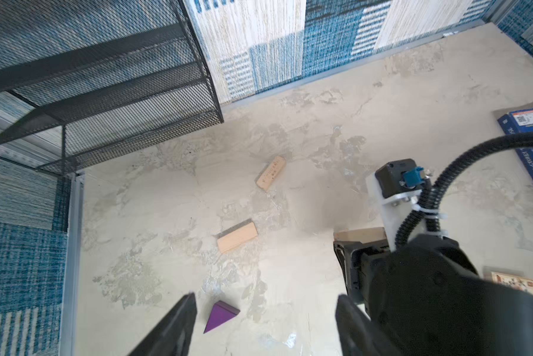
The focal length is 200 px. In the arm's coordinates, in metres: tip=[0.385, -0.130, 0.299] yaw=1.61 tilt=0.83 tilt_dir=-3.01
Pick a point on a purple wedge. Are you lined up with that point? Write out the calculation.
Purple wedge: pixel (220, 316)
Spot straight below the gripper: (279, 260)
Gap right in the image: about -0.095 m
Gap up in the image: about -0.075 m
Image right, in the arm's axes = (cos(yaw), sin(yaw)) = (cos(1.61), sin(1.61)) = (-0.039, 0.999)
Image up, in the arm's axes = (-sin(yaw), cos(yaw)) = (-0.999, -0.039)
Move = gap right * image right + gap up * image up = -0.095 * (-0.039, 0.999) + (-0.075) * (-0.999, -0.039) = (0.079, -0.092) m
Target = tip + move = (0.385, -0.130) + (0.079, -0.092) = (0.464, -0.222) m
Distance to move = sqrt(0.079^2 + (-0.092)^2) = 0.121 m
Lined up (within 0.02 m)? 0.121 >= 0.02, so no
